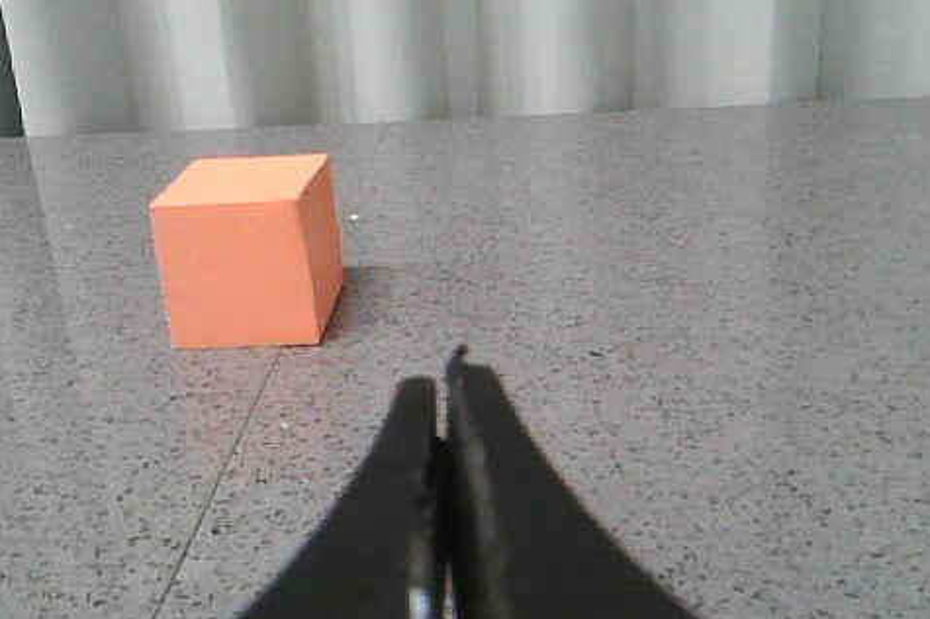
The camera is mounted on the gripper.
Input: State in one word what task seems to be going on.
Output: Picking
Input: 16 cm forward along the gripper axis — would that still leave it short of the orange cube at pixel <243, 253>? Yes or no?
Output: Yes.
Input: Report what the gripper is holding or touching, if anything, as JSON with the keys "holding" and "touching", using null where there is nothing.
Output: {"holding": null, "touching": null}
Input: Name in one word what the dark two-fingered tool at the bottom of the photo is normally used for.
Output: Gripping
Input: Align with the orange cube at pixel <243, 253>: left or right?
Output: Left.
